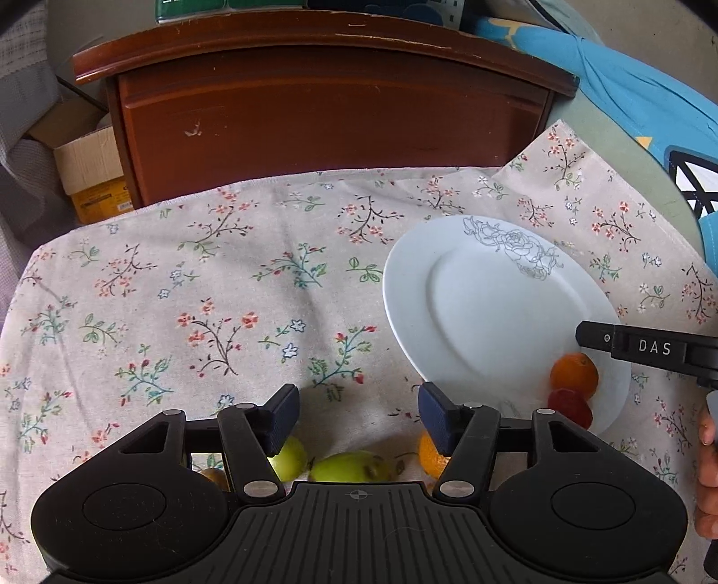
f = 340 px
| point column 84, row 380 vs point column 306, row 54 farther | point column 306, row 54 |
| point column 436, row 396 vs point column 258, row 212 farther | point column 258, row 212 |
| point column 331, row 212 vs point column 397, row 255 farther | point column 331, row 212 |
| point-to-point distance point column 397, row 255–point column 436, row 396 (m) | 0.119 |
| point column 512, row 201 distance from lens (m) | 0.322 |
